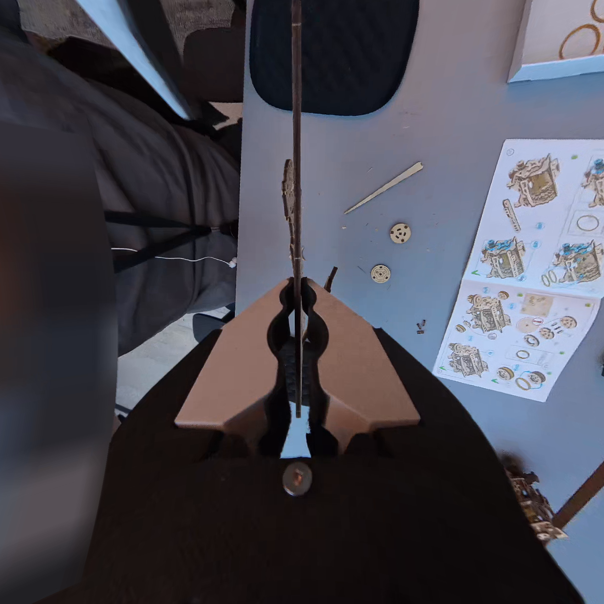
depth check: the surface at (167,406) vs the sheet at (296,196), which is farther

The sheet at (296,196).

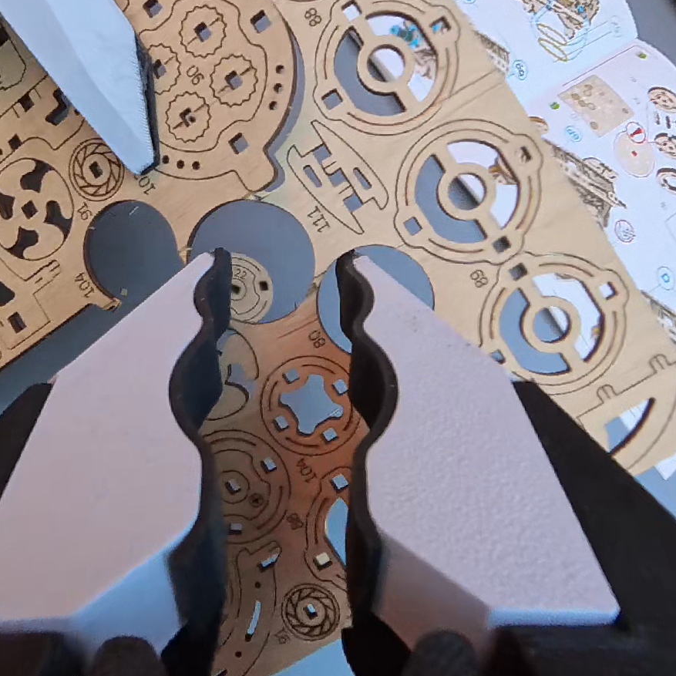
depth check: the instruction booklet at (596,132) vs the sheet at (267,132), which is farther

The instruction booklet.

